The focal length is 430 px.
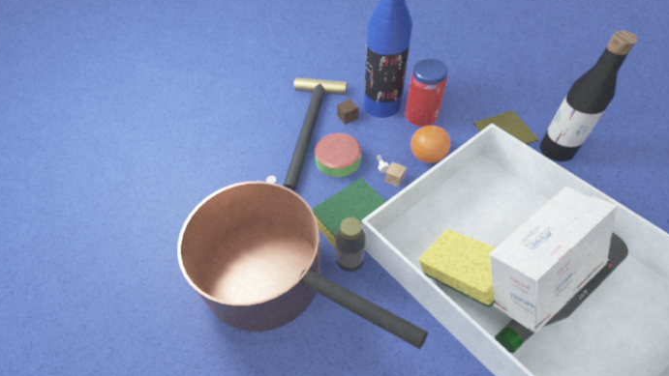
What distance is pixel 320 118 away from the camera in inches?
35.22

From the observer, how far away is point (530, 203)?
75.6cm

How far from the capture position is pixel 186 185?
79.7 centimetres

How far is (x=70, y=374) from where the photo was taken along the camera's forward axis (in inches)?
23.22

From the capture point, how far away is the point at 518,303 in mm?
546

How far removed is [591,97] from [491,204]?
0.705 ft

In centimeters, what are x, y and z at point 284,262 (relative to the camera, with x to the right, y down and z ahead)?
(-8.3, 12.2, 69.3)

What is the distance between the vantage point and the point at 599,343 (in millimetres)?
615

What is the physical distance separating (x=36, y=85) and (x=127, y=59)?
224 mm

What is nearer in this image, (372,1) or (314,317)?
(314,317)

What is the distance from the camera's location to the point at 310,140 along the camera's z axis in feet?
2.756

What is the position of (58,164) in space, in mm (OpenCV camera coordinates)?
(-566, -48, 835)

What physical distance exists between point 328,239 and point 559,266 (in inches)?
13.12

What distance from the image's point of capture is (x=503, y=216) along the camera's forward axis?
0.742 meters

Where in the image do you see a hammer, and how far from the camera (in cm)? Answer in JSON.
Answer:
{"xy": [309, 123], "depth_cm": 85.2}

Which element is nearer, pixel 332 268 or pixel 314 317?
pixel 314 317

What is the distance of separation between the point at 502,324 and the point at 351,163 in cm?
35.0

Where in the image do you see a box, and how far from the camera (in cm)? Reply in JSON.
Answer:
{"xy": [551, 257], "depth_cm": 50.8}

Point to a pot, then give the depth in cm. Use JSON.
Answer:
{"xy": [264, 259], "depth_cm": 69.6}

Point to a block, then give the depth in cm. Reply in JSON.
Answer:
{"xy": [348, 111], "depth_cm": 85.8}
